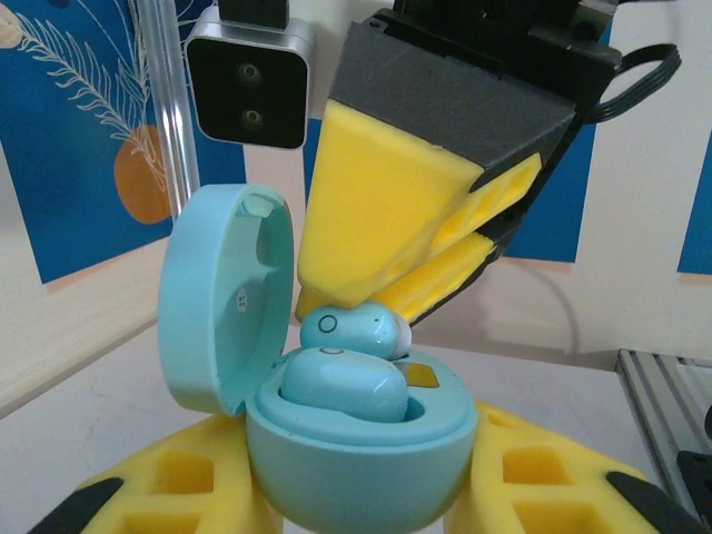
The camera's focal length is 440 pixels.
> between the point at (304, 126) and the teal bud @ (354, 329) which is further from camera
point at (304, 126)
> How far does the camera sit from the teal case @ (356, 456) in cm? Roughly is fine. Leave out the unit.
6
> If I'm looking through this camera, how far away is the point at (92, 146) in cm? Roughly is fine. Leave out the unit.
62
> How far away does the point at (154, 329) sit from the point where this was shot in cm? Roughly is fine. Leave out the unit.
72
> Estimate the depth separation of the point at (336, 40) relative to the point at (530, 493). Answer in cm. Roughly is fine. Leave out the unit.
9
> What's the z-distance of the point at (342, 363) from the camera in cm? Roughly is fine. Leave out the unit.
7
